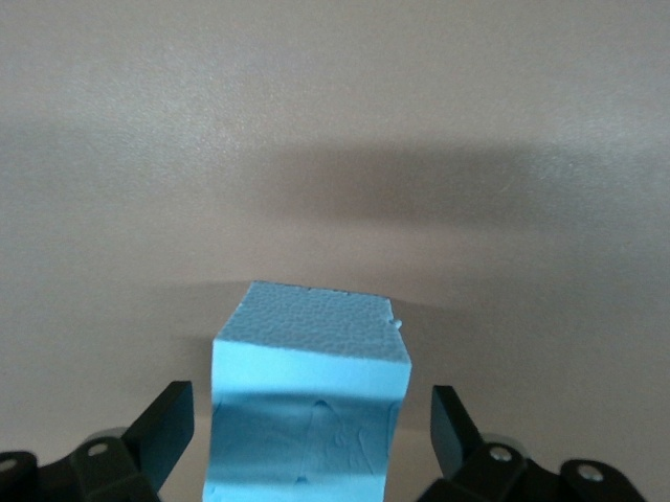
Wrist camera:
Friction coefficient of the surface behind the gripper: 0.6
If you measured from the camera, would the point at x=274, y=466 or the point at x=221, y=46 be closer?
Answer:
The point at x=274, y=466
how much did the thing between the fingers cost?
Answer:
can't tell from the photo
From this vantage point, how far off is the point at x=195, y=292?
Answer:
7 inches
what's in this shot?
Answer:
A light blue block with a textured top sits between two black gripper fingers, against a plain greyish-beige surface.
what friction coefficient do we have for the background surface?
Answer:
0.6
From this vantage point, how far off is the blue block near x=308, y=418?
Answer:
5 inches
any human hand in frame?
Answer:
no, none visible
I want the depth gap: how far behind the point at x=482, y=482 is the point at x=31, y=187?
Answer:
3 inches
